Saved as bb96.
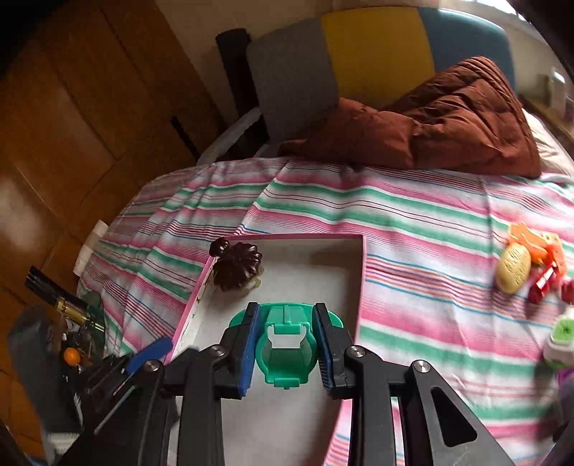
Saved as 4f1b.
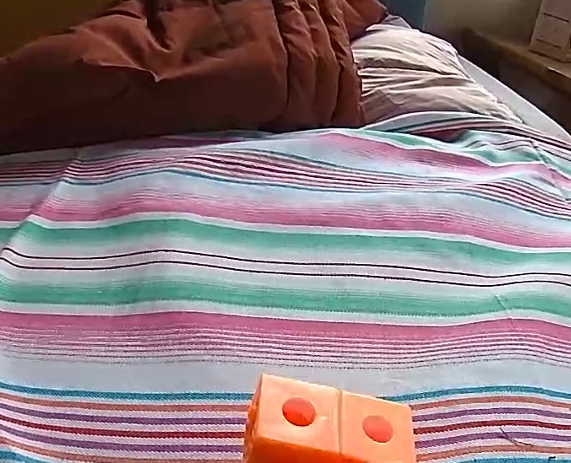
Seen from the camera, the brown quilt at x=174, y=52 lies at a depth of 35.9 cm.
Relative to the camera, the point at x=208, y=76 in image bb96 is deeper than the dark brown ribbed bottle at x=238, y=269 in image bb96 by 77.3 cm.
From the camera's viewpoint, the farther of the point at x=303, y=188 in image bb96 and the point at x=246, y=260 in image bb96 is the point at x=303, y=188 in image bb96.
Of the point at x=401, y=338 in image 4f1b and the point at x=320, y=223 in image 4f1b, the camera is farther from the point at x=320, y=223 in image 4f1b.
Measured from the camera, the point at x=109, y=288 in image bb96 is 40.0 cm away.
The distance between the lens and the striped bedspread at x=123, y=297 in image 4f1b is 20.0 cm.
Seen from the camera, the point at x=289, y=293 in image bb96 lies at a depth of 23.5 cm.
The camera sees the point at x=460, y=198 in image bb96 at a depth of 22.9 cm.
